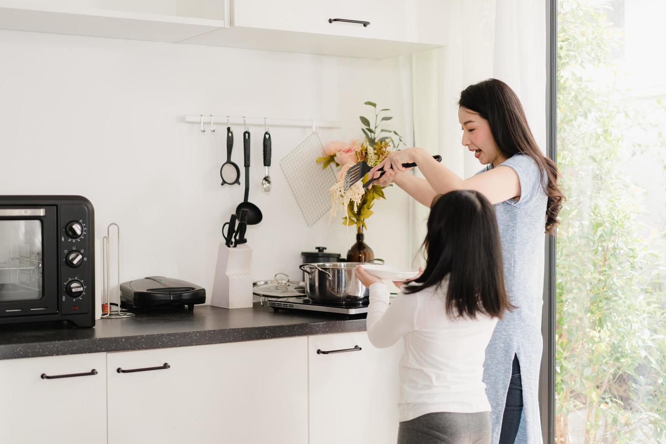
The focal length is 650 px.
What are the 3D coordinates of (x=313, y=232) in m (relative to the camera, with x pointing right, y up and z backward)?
(-0.07, -0.04, -2.48)

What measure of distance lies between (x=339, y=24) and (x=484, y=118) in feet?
2.42

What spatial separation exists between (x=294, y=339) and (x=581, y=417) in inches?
37.4

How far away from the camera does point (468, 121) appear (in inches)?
65.5

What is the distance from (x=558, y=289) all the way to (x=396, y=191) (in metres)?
0.78

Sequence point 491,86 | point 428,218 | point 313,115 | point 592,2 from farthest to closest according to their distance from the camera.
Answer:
point 313,115 → point 592,2 → point 491,86 → point 428,218

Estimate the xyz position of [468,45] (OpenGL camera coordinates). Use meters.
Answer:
(0.46, 0.60, -2.22)

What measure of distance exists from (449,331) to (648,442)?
0.92m

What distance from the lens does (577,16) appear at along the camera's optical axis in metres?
2.02

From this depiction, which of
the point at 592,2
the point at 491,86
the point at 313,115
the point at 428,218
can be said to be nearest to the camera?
the point at 428,218

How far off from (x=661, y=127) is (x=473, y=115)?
1.76 ft

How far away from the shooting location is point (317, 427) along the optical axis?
1872mm

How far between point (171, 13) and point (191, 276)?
0.93m

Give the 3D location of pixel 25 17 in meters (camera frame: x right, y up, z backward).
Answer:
(-0.88, 0.59, -1.86)

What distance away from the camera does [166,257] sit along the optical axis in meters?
2.23

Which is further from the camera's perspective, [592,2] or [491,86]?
[592,2]

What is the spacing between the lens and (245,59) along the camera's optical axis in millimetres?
2342

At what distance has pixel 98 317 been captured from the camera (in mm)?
1901

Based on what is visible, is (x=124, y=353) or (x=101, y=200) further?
(x=101, y=200)

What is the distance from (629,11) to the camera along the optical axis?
185cm

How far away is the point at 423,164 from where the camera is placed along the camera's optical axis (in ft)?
5.42

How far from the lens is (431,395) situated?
1.29 metres

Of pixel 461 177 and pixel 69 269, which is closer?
pixel 69 269
